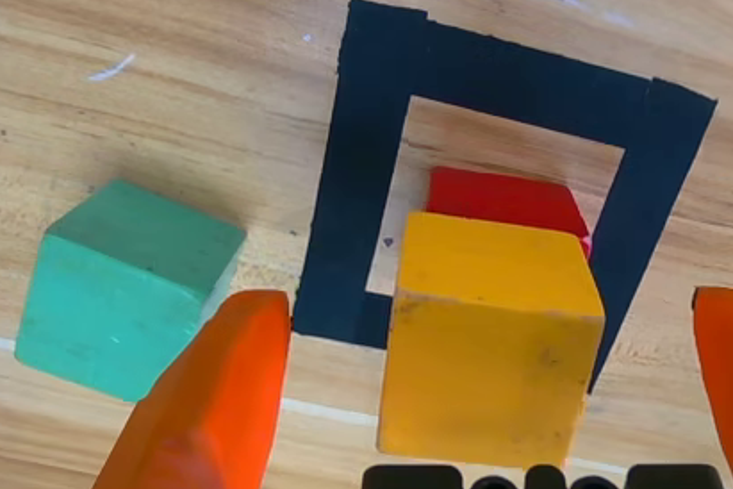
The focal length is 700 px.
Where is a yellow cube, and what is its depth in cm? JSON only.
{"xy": [498, 313], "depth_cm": 13.1}
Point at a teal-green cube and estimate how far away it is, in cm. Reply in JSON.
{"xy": [134, 268], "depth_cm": 16.9}
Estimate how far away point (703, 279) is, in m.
0.217
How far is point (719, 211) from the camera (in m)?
0.207
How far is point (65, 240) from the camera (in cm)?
16.5
